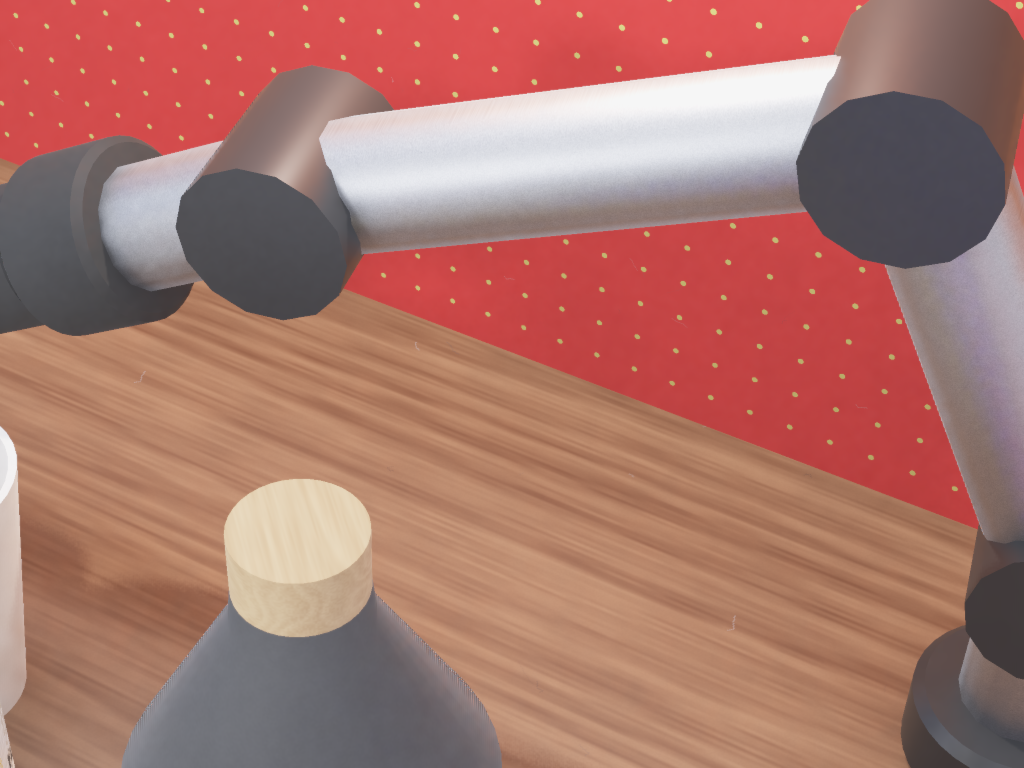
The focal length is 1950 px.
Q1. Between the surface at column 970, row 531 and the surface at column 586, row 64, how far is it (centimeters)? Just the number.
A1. 26.0

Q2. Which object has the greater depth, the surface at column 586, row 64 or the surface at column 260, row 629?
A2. surface at column 586, row 64

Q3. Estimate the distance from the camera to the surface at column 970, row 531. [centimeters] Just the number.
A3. 84.3

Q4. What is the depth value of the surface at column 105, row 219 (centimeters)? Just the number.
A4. 68.6

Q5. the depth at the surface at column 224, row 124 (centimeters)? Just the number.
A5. 93.1

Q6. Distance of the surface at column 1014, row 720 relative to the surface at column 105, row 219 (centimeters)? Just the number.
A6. 37.2

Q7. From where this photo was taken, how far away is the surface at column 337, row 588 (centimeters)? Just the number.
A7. 39.3

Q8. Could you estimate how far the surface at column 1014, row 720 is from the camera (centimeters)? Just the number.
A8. 70.7

